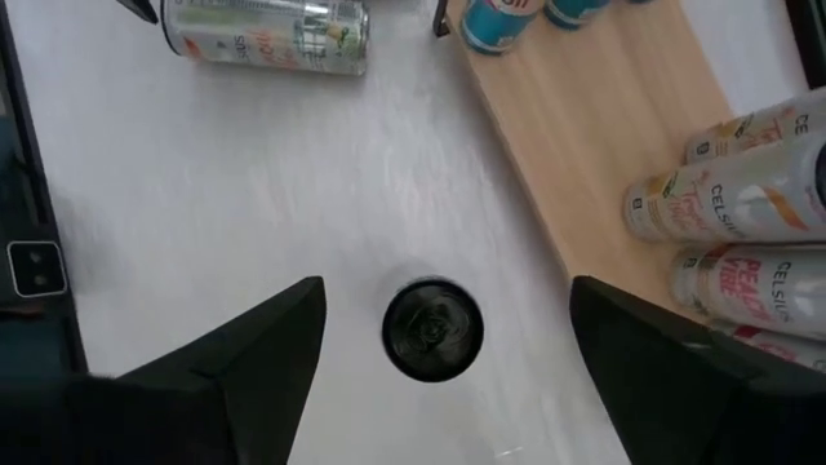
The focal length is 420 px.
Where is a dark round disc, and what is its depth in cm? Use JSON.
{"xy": [433, 328], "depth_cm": 22.3}
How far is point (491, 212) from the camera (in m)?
0.388
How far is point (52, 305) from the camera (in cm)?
32.7
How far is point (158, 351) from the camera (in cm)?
35.6
